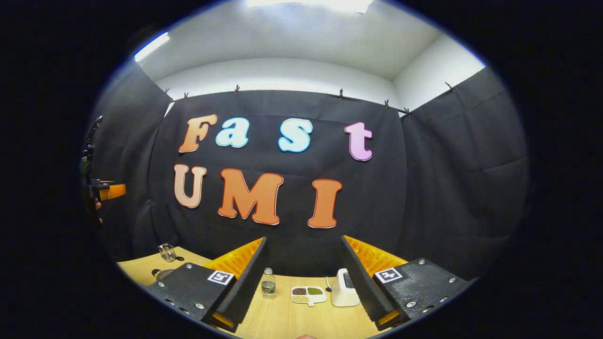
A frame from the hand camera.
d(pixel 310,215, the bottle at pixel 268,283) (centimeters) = 40.0
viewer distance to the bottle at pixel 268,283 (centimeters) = 38.4
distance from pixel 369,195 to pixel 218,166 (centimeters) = 78.4
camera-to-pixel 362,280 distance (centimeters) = 6.5
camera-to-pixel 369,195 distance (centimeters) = 70.9
